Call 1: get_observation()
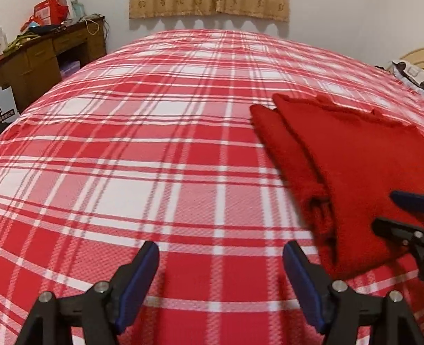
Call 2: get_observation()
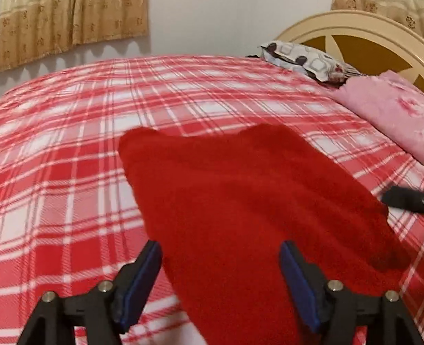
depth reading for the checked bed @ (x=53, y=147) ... 0.26 m
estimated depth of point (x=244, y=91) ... 0.54 m
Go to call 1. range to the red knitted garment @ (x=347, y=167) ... 0.17 m
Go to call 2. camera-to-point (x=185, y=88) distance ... 0.51 m
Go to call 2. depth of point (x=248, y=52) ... 1.87 m
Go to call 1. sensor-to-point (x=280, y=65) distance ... 0.48 m
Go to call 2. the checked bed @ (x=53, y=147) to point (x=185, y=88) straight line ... 0.35 m
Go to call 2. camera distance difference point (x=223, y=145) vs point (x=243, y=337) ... 0.14 m
